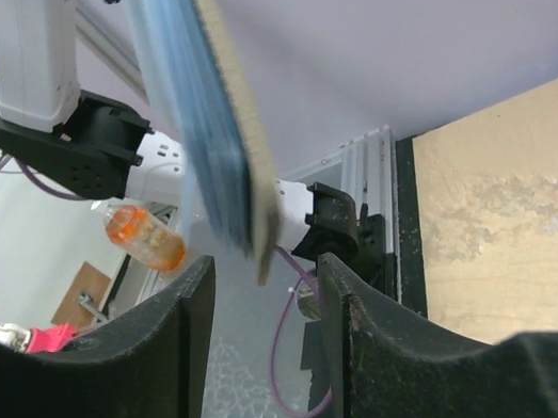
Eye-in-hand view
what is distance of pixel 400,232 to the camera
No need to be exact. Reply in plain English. Close to 58 cm.
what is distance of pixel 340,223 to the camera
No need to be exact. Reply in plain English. Close to 47 cm.
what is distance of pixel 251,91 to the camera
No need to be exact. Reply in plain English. Close to 72 cm.
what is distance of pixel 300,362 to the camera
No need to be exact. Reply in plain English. Close to 54 cm.
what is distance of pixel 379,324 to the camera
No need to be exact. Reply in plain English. Close to 8 cm.
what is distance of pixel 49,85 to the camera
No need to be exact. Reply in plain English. Close to 35 cm.
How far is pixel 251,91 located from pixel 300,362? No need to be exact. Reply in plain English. approx 44 cm
